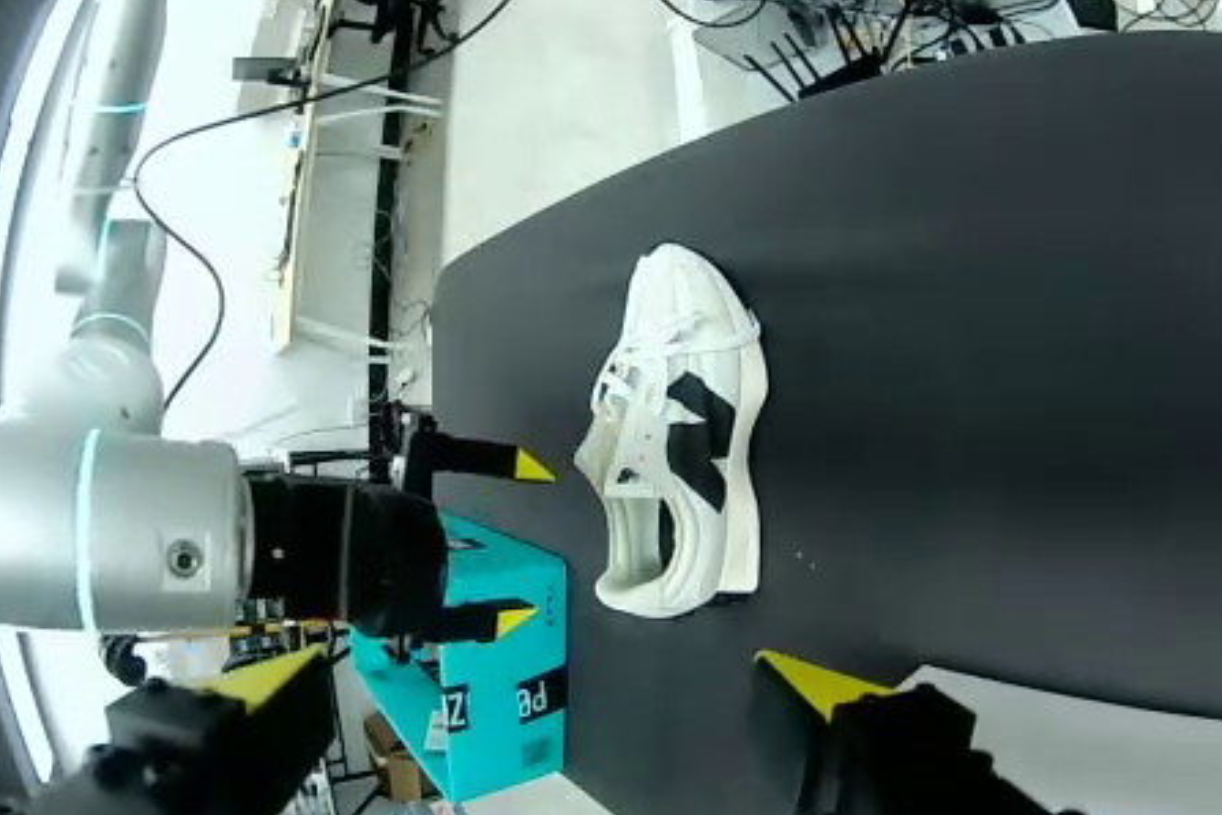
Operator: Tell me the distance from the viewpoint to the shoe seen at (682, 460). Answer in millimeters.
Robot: I'd estimate 393 millimeters.
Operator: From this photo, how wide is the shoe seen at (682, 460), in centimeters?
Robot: Looks like 12.5 centimeters.
